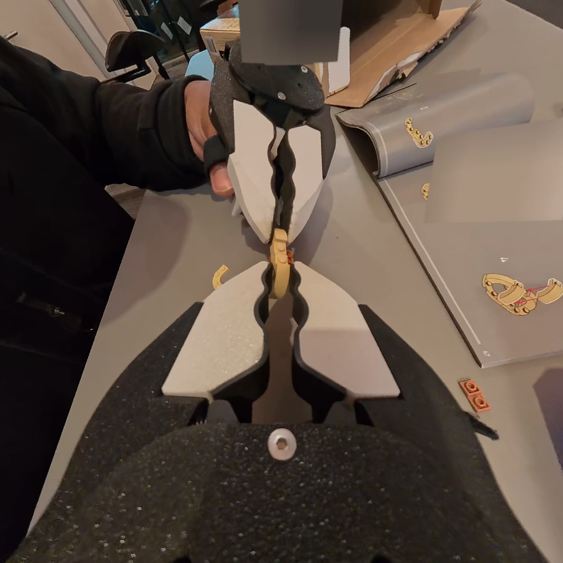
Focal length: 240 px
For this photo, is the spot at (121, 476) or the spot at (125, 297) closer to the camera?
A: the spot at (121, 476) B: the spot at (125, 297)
A
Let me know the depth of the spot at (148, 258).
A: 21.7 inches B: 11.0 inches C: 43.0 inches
B
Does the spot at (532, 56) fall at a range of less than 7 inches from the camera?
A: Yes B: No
B
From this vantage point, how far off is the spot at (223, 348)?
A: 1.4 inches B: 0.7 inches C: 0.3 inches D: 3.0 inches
D
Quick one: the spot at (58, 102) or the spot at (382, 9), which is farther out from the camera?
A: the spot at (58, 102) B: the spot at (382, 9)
B
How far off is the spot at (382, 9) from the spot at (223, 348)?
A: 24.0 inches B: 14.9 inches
A
